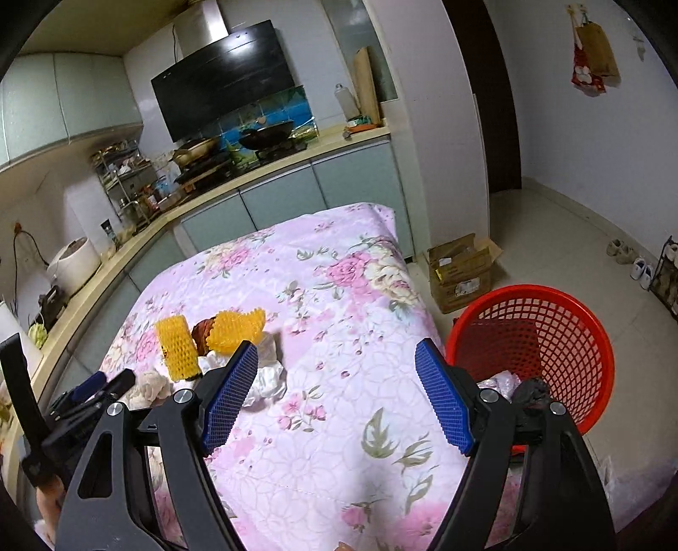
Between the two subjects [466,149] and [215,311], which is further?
[466,149]

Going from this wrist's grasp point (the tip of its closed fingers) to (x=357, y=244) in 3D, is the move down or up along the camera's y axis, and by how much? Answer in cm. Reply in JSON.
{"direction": "up", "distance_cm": 9.4}

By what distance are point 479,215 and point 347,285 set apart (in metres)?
0.968

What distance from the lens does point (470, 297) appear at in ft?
3.508

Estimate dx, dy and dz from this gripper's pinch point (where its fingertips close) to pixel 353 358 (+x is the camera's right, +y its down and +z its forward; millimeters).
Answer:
(16, 44, 126)

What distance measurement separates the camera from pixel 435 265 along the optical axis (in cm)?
105.8

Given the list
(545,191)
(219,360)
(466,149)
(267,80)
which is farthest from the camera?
(545,191)

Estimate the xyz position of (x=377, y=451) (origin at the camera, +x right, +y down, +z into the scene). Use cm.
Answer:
(3.3, 13.7, 17.3)

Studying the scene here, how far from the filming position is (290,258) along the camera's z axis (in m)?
0.467

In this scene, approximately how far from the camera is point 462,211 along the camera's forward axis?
3.316ft

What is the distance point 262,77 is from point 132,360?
154.5cm

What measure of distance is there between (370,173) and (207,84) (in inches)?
45.54

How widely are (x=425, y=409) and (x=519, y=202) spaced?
212.4 cm

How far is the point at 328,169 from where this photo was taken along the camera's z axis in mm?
1116

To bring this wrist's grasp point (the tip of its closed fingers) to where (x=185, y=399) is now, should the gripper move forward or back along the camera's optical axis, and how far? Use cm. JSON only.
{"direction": "back", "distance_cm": 6.1}

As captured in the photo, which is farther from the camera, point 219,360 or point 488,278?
point 488,278

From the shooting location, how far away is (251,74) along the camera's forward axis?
1.121 metres

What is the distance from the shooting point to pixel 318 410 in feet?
0.715

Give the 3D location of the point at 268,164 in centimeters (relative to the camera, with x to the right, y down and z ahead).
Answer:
(-31.1, -52.2, 108.9)

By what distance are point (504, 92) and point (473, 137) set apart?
1.347 meters

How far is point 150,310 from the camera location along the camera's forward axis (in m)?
0.488

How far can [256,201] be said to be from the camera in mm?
1152

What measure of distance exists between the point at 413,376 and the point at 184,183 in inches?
55.56

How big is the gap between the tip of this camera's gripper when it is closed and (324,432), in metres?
0.120

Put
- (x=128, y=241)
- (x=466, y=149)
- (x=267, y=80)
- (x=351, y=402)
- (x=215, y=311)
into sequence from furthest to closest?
(x=267, y=80) > (x=128, y=241) > (x=466, y=149) > (x=215, y=311) > (x=351, y=402)

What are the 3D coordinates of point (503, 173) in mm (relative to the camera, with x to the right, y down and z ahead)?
(1440, -904, 1788)
